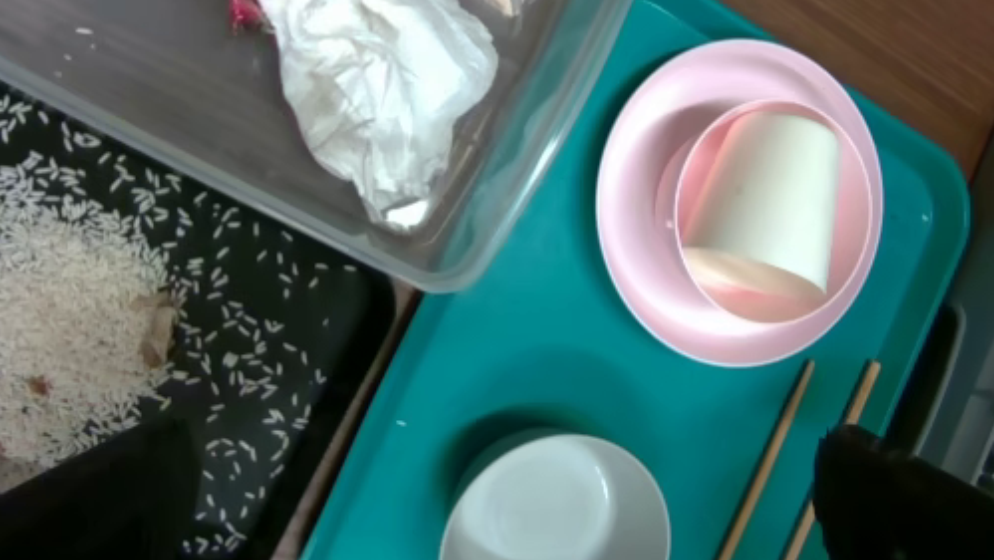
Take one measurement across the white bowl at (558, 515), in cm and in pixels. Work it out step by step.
Real size ~ 11.3 cm
Edges: (457, 506), (664, 506)
Size in the image = 664 - 457 = 207 px
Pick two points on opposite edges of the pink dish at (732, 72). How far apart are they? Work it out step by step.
Real size ~ 18.8 cm
Edges: (739, 40), (739, 365)
Size in the image = 365 - 40 = 325 px
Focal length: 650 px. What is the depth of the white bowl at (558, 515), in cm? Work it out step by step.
Distance from the camera = focal length * real size / size in the image = 650 * 11.3 / 207 = 35.5 cm
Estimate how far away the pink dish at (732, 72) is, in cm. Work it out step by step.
Distance from the camera = focal length * real size / size in the image = 650 * 18.8 / 325 = 37.6 cm
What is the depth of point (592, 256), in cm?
36.9
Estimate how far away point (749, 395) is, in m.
0.397
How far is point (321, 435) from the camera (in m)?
0.330
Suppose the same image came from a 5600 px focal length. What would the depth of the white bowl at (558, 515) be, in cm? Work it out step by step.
Distance from the camera = focal length * real size / size in the image = 5600 * 11.3 / 207 = 305.7 cm
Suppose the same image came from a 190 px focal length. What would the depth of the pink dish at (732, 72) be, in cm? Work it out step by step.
Distance from the camera = focal length * real size / size in the image = 190 * 18.8 / 325 = 11.0 cm
